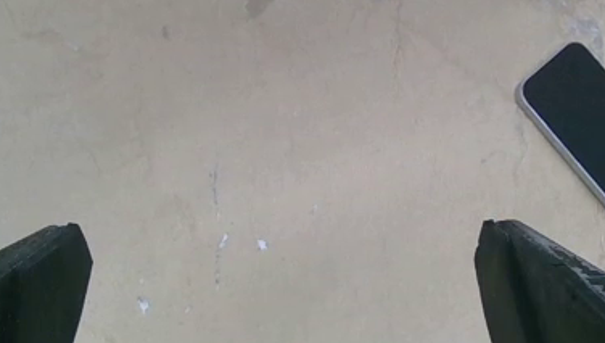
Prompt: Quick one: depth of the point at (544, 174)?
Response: 446 mm

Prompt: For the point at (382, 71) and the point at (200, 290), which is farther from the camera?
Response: the point at (382, 71)

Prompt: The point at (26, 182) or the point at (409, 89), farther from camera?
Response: the point at (409, 89)

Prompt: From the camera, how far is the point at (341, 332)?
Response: 392 mm

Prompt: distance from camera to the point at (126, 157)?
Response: 385 mm

